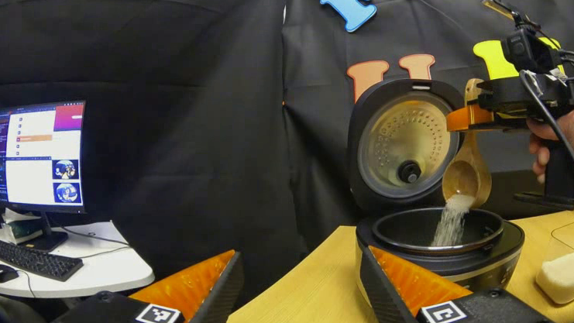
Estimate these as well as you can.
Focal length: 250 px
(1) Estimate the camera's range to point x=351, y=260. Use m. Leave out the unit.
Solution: 0.513
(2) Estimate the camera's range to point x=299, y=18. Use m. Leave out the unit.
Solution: 0.950
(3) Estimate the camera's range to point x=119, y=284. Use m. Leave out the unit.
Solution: 0.310
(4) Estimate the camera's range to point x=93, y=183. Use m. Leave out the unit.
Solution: 0.588
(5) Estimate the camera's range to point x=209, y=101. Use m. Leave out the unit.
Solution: 0.817
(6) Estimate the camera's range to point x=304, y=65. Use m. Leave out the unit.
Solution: 0.923
